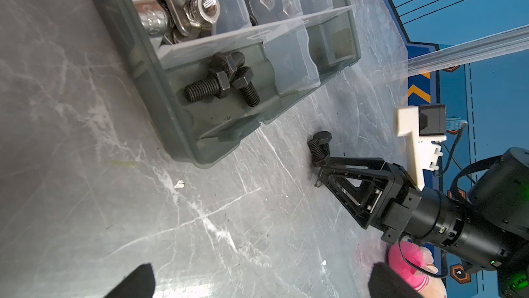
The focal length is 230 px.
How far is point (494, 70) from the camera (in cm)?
66.2
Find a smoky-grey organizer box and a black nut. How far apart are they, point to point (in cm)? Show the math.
Smoky-grey organizer box: pixel (296, 49), depth ≈ 22.6 cm
Black nut: pixel (243, 79), depth ≈ 20.1 cm
Difference across the image ≈ 6.2 cm
Depth difference = 22.6 − 20.1 = 2.5 cm
Distance = √(difference across the image² + depth difference²) = √(6.2² + 2.5²) = 6.7 cm
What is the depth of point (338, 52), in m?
0.343
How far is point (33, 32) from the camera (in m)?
0.125
